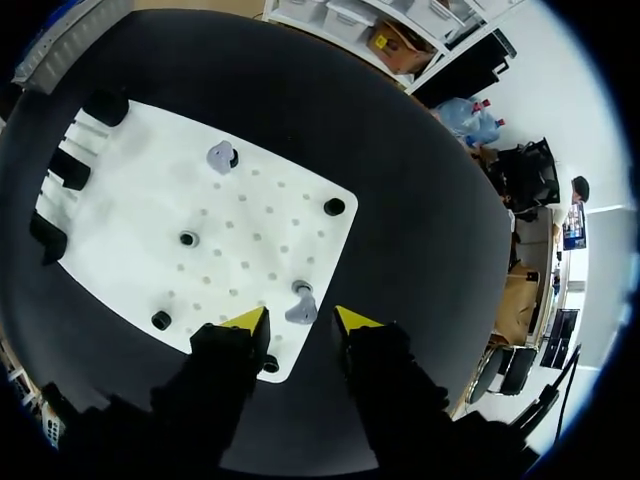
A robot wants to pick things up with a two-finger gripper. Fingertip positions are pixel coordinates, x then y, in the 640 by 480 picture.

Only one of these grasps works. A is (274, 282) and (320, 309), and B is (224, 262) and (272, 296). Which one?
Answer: A

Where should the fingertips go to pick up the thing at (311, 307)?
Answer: [[275, 323], [318, 274]]

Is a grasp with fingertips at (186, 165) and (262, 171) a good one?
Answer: Yes

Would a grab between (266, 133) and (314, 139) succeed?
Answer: No

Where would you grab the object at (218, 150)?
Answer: [[197, 168], [249, 170]]

